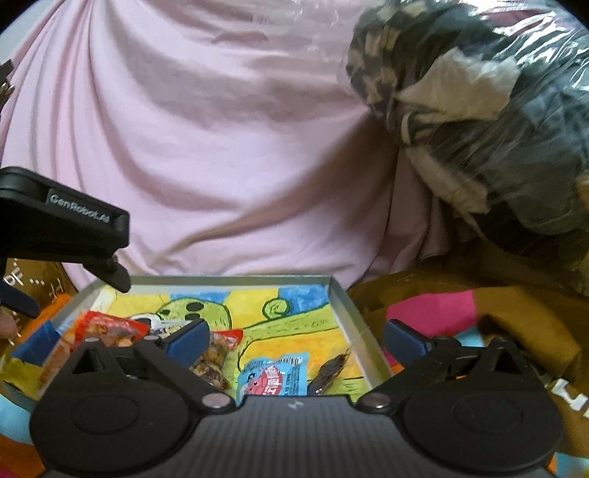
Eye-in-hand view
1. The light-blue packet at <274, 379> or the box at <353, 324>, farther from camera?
the box
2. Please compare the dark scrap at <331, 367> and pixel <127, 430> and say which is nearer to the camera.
pixel <127, 430>
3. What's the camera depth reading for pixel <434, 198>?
15.4 in
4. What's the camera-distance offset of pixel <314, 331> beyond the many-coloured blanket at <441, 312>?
4.2 in
